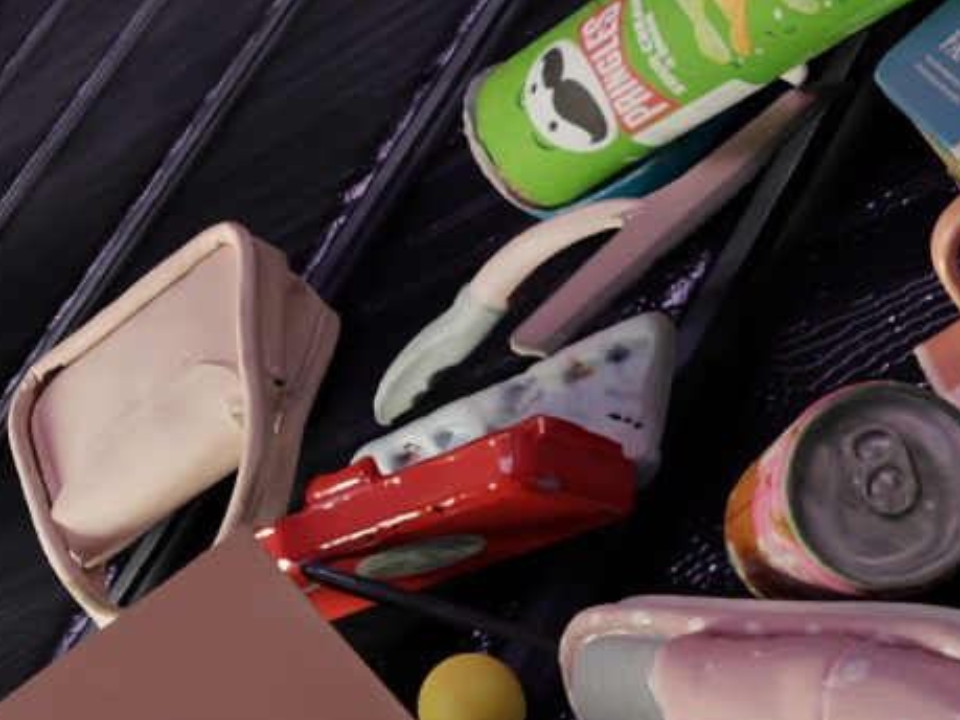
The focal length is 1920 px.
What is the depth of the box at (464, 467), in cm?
79.9
